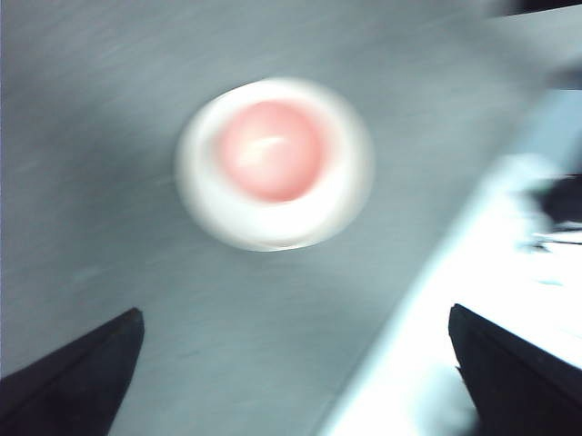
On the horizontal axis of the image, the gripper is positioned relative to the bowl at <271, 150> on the right.
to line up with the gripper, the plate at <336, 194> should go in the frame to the left.
